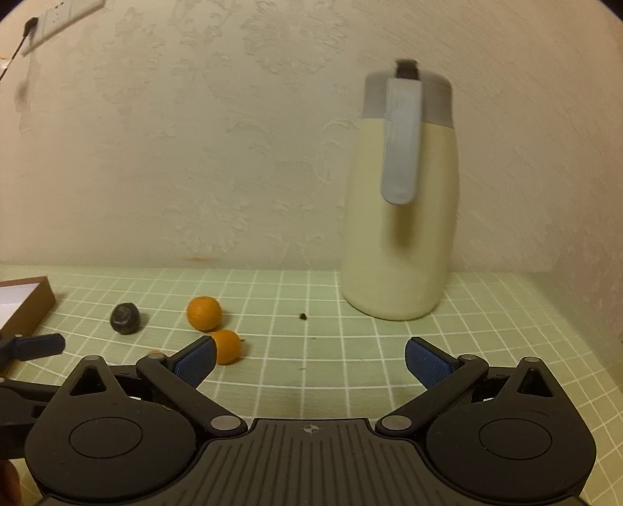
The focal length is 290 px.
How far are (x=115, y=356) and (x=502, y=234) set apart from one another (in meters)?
0.592

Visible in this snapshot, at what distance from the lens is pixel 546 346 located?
0.266 metres

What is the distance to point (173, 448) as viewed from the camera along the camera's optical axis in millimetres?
45

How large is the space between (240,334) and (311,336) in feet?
0.255

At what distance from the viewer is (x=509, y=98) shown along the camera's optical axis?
12.45 inches

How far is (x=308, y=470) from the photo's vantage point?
4.4 centimetres

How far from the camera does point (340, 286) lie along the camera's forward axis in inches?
14.98

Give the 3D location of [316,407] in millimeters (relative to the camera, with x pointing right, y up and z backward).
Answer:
(5, -116, -226)

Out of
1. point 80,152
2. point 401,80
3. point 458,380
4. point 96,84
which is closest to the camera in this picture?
point 458,380

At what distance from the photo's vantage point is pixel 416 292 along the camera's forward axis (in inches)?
12.04

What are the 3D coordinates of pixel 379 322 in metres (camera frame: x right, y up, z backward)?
(0.080, -0.061, -0.329)

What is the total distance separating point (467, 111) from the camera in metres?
0.337

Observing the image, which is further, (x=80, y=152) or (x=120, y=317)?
(x=80, y=152)

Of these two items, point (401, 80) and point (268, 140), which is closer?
point (401, 80)

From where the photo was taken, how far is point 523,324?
309 millimetres

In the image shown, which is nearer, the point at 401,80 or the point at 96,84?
the point at 401,80

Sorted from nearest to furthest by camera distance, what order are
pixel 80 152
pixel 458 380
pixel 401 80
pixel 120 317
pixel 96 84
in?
1. pixel 458 380
2. pixel 401 80
3. pixel 120 317
4. pixel 96 84
5. pixel 80 152

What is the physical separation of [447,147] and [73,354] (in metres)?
0.471

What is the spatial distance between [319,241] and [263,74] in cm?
26.2

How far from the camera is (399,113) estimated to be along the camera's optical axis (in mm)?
200

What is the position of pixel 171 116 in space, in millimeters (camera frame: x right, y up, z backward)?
(-206, 225, -352)

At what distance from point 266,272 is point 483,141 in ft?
1.278

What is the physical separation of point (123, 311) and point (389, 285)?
0.308 metres
